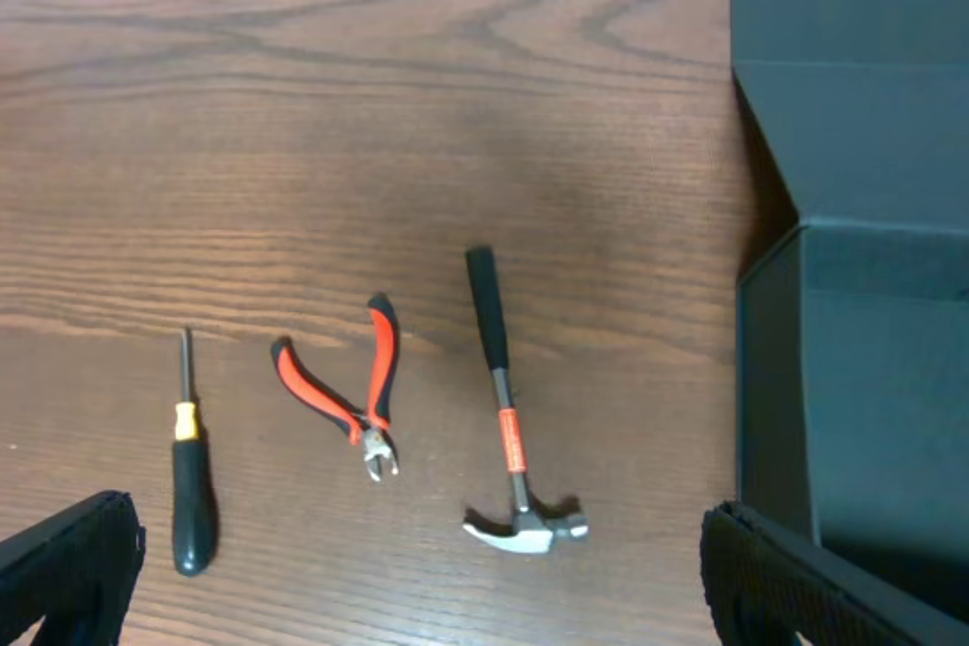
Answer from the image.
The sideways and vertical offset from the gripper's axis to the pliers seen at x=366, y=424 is 34 millimetres to the left and 135 millimetres down.
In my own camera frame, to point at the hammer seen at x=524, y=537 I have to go down.
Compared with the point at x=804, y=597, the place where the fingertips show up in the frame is higher.
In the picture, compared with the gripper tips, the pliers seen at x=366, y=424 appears higher.
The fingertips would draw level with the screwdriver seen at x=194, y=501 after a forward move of 189 millimetres.
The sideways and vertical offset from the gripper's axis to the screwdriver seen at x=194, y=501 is 134 millimetres to the left and 171 millimetres down.
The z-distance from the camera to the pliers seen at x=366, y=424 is 349 millimetres.
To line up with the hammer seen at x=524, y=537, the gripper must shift right.
